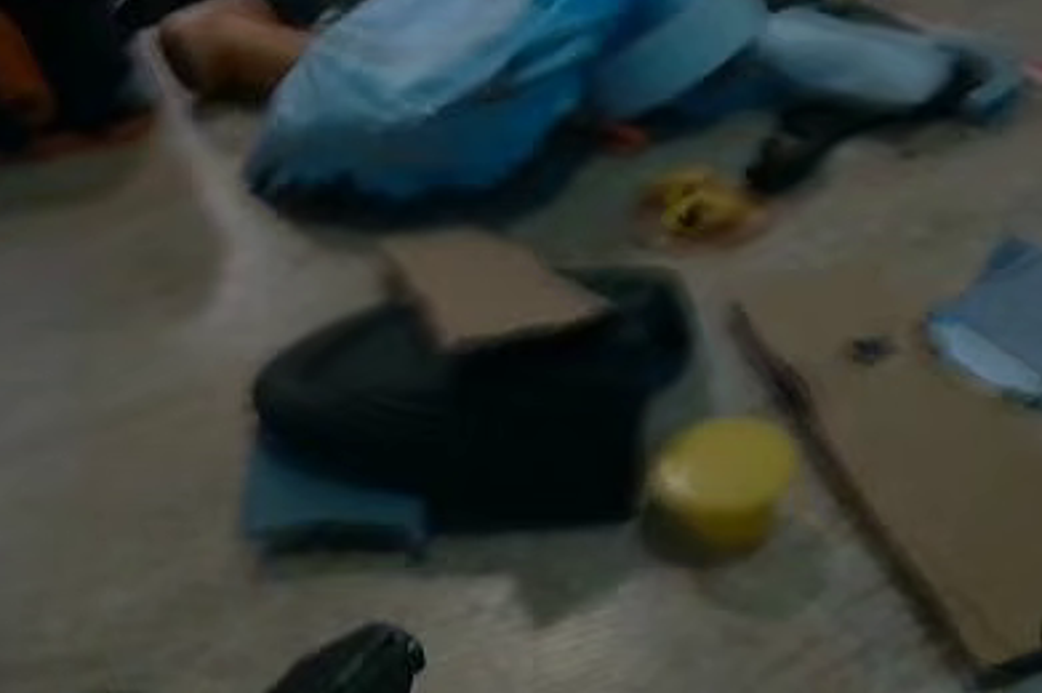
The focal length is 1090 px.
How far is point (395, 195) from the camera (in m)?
0.381
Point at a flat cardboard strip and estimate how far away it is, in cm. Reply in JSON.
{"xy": [939, 470], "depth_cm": 24.0}
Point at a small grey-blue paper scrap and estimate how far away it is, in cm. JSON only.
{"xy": [1019, 310], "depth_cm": 27.6}
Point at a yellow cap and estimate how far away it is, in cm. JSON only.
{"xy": [723, 486], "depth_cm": 22.9}
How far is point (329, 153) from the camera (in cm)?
36.5
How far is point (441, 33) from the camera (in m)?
0.361
